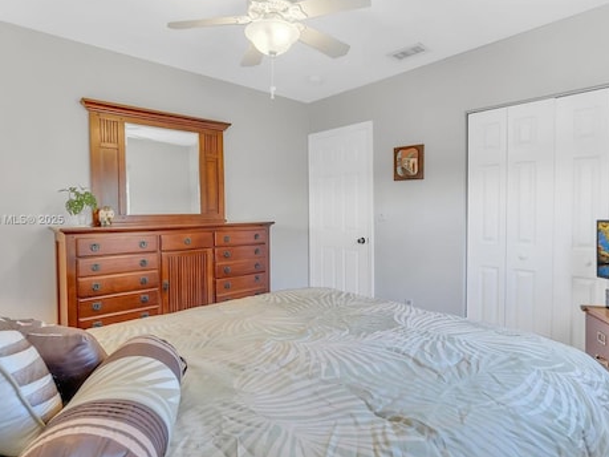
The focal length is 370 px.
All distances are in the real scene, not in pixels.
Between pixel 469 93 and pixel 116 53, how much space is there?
2.97 m

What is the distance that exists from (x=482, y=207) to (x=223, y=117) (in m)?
2.62

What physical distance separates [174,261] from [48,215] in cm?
97

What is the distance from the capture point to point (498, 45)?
2810 millimetres

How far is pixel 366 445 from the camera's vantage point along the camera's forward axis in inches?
31.1

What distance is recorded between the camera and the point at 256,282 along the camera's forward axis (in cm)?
349

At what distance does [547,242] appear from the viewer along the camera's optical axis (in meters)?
2.65

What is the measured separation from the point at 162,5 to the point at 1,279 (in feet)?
7.17

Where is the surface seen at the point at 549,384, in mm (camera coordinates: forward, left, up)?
(1036, -704, -445)

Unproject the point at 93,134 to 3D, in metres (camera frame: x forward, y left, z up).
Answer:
(3.00, 1.68, 0.75)

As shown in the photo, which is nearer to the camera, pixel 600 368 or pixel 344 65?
pixel 600 368

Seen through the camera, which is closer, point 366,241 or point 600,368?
point 600,368

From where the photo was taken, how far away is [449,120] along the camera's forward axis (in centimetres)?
318

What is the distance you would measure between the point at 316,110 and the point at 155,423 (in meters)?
4.09

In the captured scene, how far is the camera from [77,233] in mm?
2516

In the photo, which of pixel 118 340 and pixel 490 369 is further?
pixel 118 340

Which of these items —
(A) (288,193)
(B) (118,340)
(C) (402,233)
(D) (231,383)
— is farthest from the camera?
(A) (288,193)

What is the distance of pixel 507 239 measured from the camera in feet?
9.40

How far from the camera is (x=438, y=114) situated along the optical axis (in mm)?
3258

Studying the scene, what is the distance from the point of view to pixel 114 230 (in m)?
2.67

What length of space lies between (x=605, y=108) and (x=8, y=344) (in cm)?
322

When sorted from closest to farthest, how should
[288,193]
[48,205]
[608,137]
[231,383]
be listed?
[231,383] < [608,137] < [48,205] < [288,193]

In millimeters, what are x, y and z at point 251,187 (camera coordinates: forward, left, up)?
(4021, 569, 444)
